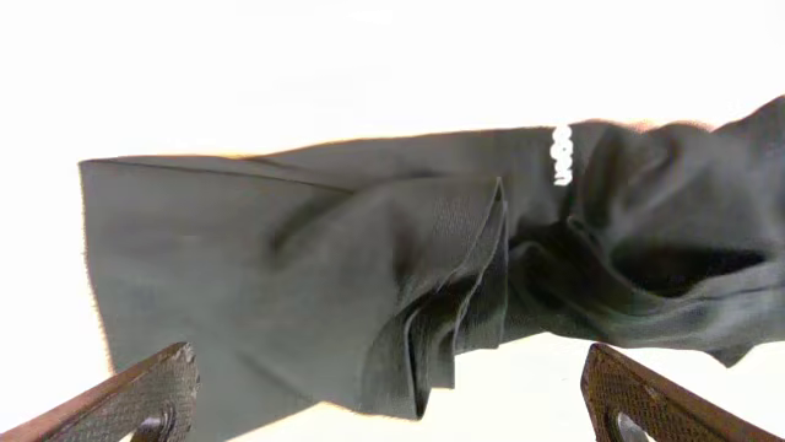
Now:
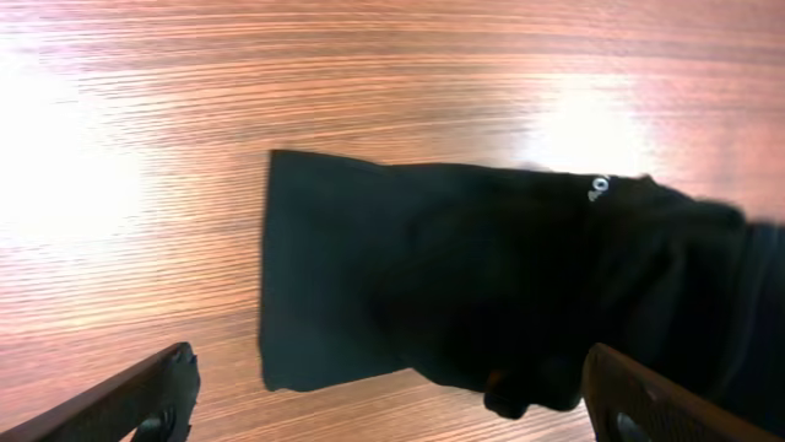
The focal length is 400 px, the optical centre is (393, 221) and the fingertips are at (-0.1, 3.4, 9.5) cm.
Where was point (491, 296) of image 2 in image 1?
[411, 299]
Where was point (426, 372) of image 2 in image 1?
[348, 401]
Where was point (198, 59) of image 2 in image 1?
out of view
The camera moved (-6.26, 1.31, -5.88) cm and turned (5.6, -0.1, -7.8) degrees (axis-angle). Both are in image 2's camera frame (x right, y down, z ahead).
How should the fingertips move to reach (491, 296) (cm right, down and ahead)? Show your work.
In image 1: (411, 299)
Lens distortion: small
Corrected for the turn = (411, 299) rotated by (-5.6, 0.1, 7.8) degrees = (398, 342)
Shift in x = 398 - 491 = -93 px
Pixels from centre = 398 - 393 = 5 px
Depth = (focal length * move right - pixels from centre * move ahead) / shift = (400 * (-6.26) - 5 * (-5.88)) / (-93) = (-2504 - (-29.4)) / (-93) = -2474.6 / (-93) = 26.6 cm
Right of the camera = (x - centre x) * depth / focal length = (491 - 393) * 26.6 / 400 = 6.5 cm
Down from the camera = (y - centre y) * depth / focal length = (296 - 221) * 26.6 / 400 = 5.0 cm
Offset = (right, down, depth) - fingertips = (6.5, 5.0, 26.6) - (-0.1, 3.4, 9.5) = (6.6, 1.6, 17.1) cm
Would closing now pinch that exact spot? no
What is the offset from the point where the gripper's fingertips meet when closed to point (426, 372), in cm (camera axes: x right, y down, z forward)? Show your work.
In image 1: (348, 401)
Lens distortion: small
Corrected for the turn = (348, 401) rotated by (-5.6, 0.1, 7.8) degrees = (319, 442)
Shift in x = 319 - 426 = -107 px
Pixels from centre = 319 - 393 = -74 px
Depth = (focal length * move right - pixels from centre * move ahead) / shift = (400 * (-6.26) - (-74) * (-5.88)) / (-107) = (-2504 - 435.12) / (-107) = -2939.12 / (-107) = 27.5 cm
Right of the camera = (x - centre x) * depth / focal length = (426 - 393) * 27.5 / 400 = 2.3 cm
Down from the camera = (y - centre y) * depth / focal length = (372 - 221) * 27.5 / 400 = 10.4 cm
Offset = (right, down, depth) - fingertips = (2.3, 10.4, 27.5) - (-0.1, 3.4, 9.5) = (2.4, 7.0, 18.0) cm
Would closing now pinch that exact spot? no
